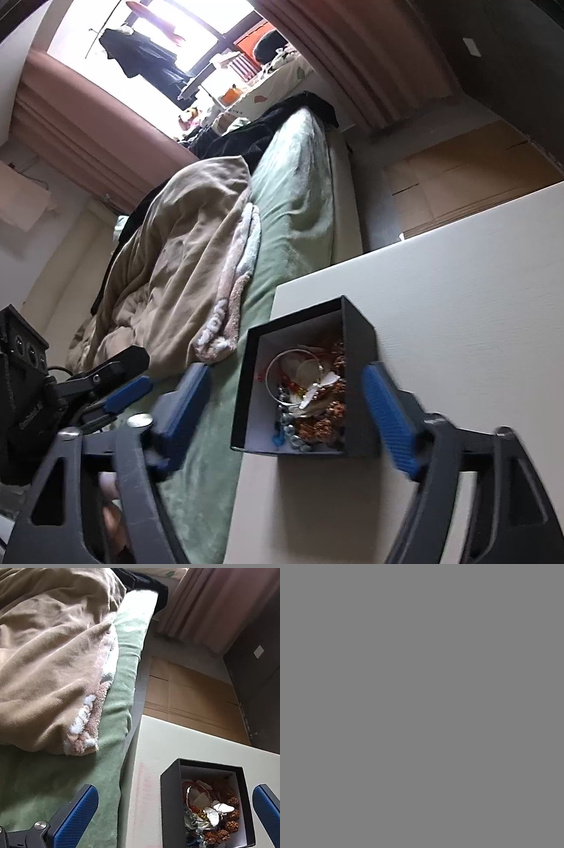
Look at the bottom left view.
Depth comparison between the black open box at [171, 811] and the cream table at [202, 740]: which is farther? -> the cream table
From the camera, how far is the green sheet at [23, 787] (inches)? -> 7.0 in
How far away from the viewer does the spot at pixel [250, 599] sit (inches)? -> 42.4 in
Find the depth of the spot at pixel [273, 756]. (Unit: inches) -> 13.0 in
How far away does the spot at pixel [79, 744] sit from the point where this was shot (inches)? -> 8.4 in
